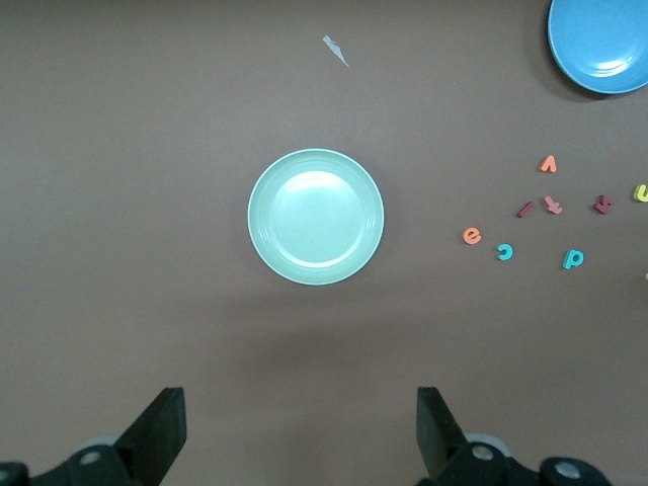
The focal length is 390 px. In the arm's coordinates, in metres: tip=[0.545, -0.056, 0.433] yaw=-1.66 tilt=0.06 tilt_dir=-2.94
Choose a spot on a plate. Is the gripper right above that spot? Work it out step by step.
Plate: pixel (316, 213)
Spot straight below the gripper: (315, 246)
Error right in the picture ≈ 0.003 m
Error up in the picture ≈ 0.050 m
Picture right, in the arm's axes = (cos(yaw), sin(yaw)) = (cos(-1.66), sin(-1.66)) = (-0.089, -0.996)
Picture up, in the arm's axes = (-sin(yaw), cos(yaw)) = (0.996, -0.089)
Move = error right × picture right + error up × picture up = 0.003 × (-0.089, -0.996) + 0.050 × (0.996, -0.089) = (0.050, -0.007) m
Goal = tip + move = (0.545, -0.056) + (0.050, -0.007) = (0.595, -0.063) m
Distance to move = √(0.050² + (-0.007)²) = 0.050 m
Lined up (within 0.02 m)? 0.050 ≥ 0.02, so no
